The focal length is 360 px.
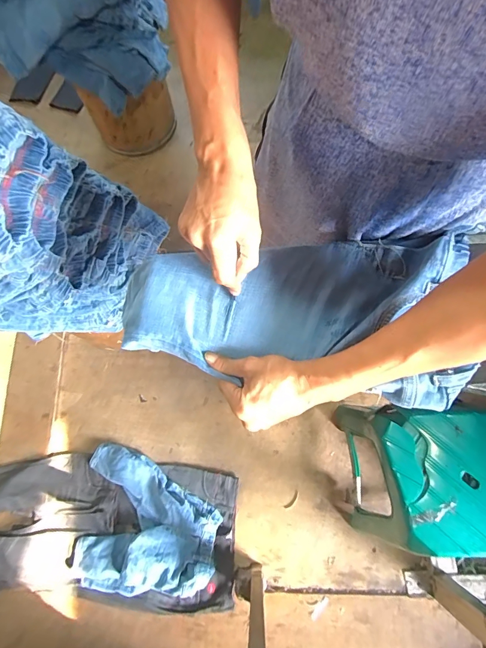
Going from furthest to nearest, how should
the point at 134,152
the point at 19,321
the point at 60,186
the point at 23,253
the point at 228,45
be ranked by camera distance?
the point at 134,152 > the point at 19,321 > the point at 60,186 > the point at 23,253 > the point at 228,45

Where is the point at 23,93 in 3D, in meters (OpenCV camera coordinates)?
(-1.259, -1.317, 2.040)

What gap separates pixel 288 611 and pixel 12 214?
128.6cm

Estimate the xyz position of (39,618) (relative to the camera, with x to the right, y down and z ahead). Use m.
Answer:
(-0.666, 0.964, 1.168)

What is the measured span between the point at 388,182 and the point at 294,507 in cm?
110.4

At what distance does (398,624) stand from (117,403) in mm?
1125

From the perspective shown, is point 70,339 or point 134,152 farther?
point 134,152

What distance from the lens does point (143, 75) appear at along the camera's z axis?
4.326 feet

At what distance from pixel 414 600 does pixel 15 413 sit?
1.471 m

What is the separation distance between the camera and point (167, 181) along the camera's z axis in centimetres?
162.0

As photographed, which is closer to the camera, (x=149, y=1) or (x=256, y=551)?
(x=256, y=551)

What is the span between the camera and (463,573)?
3.336 ft

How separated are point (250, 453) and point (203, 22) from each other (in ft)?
3.819

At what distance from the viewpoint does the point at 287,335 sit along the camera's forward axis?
430 millimetres

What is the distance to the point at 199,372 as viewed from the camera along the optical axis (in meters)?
1.314

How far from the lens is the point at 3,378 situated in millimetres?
1448

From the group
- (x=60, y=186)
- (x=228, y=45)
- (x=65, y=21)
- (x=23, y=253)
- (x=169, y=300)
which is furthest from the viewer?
(x=65, y=21)

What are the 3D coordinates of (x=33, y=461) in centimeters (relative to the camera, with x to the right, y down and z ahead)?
(-74.3, 48.8, 126.6)

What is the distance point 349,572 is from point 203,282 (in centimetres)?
109.9

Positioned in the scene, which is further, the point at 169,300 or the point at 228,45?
the point at 169,300

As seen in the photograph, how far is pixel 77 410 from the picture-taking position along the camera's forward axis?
4.385ft

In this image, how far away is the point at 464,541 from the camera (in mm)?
702

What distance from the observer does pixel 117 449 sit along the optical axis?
1239 millimetres
